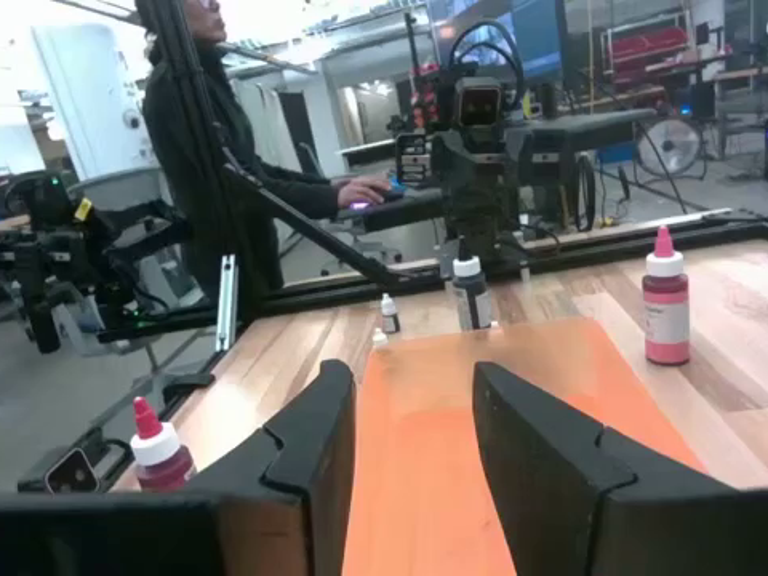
If the two objects were slid sideways until they lined up along the camera's line of sight, which would block the other from view, the white cap at x=389, y=311 or the bottle at x=668, y=287? the bottle
If the arm adds an item to the left end of the row formed by the bottle at x=668, y=287 and the white cap at x=389, y=311, which one does it go next to, the bottle at x=668, y=287 or the white cap at x=389, y=311? the white cap
Pulling the bottle at x=668, y=287 toward the side edge of the photo it's farthest from: right or left? left
